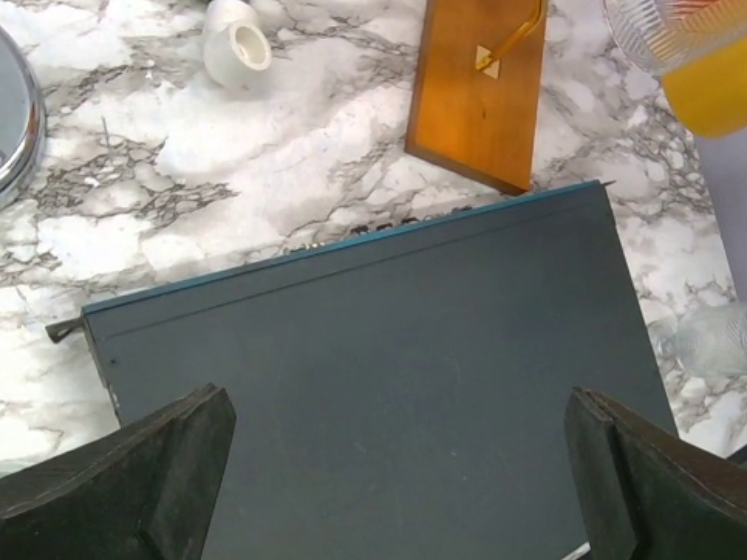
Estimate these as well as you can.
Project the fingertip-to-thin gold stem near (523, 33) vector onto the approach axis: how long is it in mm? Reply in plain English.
The fingertips would draw level with the thin gold stem near (523, 33) after a forward move of 426 millimetres.
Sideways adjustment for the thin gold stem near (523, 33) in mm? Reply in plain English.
The lateral shift required before the jaws line up with the thin gold stem near (523, 33) is 89 millimetres right.
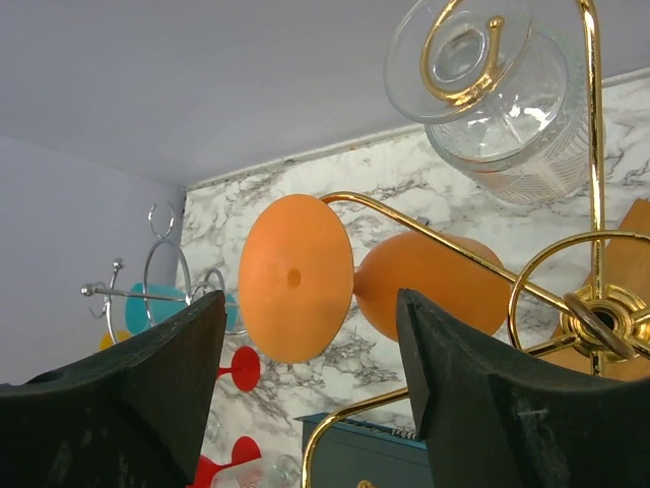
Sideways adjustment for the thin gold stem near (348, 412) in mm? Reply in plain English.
The lateral shift required before the jaws line up with the thin gold stem near (348, 412) is 14 millimetres right.
